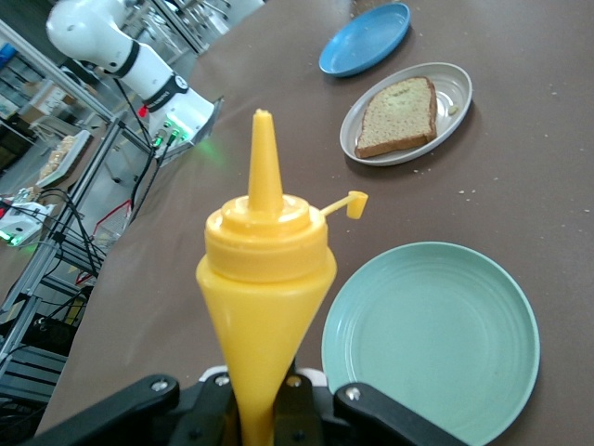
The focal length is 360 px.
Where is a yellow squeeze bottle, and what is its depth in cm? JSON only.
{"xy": [266, 269], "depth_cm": 9.6}
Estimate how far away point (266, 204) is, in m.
0.101
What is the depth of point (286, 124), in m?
0.754
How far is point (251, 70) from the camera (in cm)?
105.7
